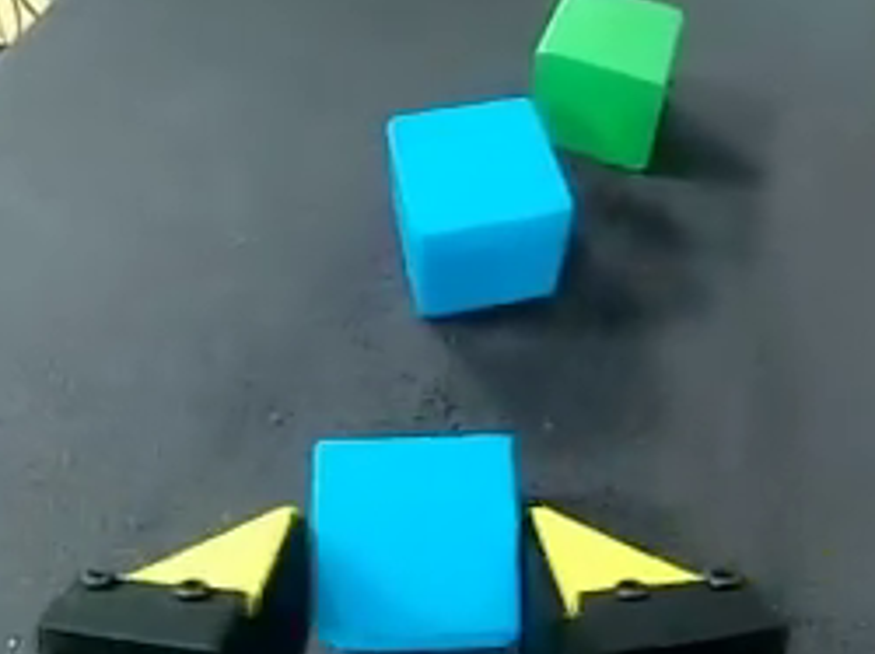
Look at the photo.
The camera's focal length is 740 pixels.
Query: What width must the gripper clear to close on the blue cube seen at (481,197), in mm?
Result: 32
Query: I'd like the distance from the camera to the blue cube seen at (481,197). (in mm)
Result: 134
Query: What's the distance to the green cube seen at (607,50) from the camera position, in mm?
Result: 158
